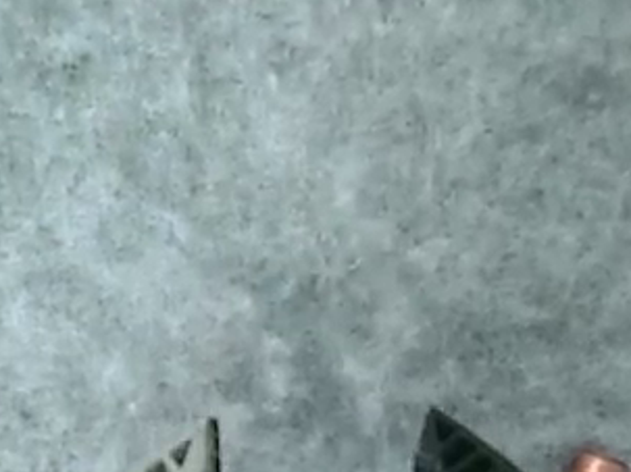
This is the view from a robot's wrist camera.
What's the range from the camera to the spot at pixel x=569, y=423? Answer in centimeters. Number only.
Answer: 14.9
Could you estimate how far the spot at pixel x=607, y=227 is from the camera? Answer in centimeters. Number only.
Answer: 15.2
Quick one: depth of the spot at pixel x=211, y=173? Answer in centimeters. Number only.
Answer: 15.0
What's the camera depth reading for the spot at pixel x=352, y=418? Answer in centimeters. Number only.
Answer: 14.7
